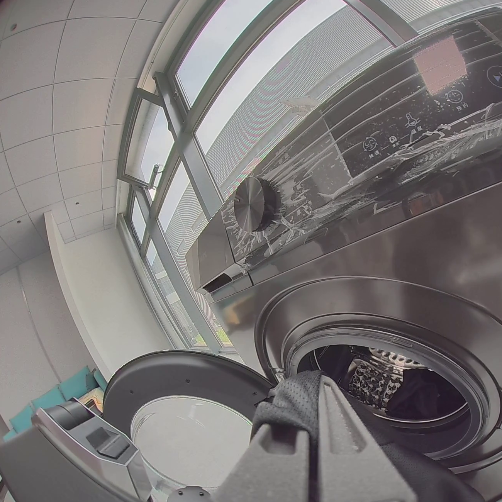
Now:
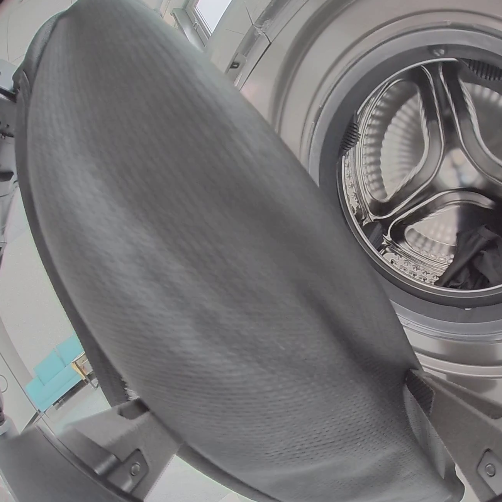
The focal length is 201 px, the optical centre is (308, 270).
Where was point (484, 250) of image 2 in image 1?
[419, 391]
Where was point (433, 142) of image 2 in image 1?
hidden
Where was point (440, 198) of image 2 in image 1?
hidden
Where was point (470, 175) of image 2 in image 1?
hidden
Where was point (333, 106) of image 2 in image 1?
[307, 351]
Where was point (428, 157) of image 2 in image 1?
hidden
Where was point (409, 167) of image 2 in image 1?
hidden
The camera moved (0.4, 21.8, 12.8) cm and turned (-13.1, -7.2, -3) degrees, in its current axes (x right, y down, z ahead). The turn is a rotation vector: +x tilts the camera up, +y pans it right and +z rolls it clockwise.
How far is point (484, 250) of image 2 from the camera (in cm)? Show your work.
Same point in image 1: (419, 391)
Lens distortion: too large to triangulate
Depth by eye ≈ 24.1 cm
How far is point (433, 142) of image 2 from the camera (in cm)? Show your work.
Same point in image 1: hidden, so can't triangulate
Depth by eye ≈ 32.2 cm
